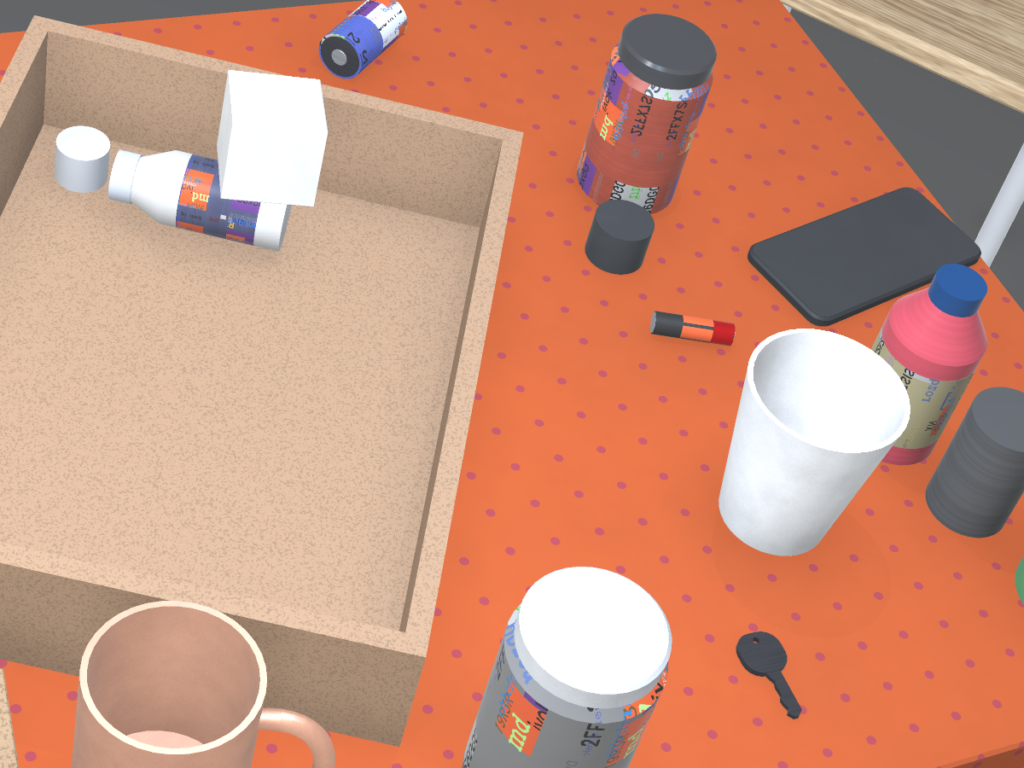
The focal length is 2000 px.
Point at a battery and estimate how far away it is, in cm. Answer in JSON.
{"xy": [692, 328], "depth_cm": 121.5}
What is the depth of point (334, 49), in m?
1.318
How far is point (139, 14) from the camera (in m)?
2.642
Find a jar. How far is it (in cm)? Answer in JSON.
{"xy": [573, 675], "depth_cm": 87.1}
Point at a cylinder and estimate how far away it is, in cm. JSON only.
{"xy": [82, 159], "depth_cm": 118.4}
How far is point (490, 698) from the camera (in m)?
0.921
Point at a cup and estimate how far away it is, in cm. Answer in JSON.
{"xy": [823, 405], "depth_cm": 112.4}
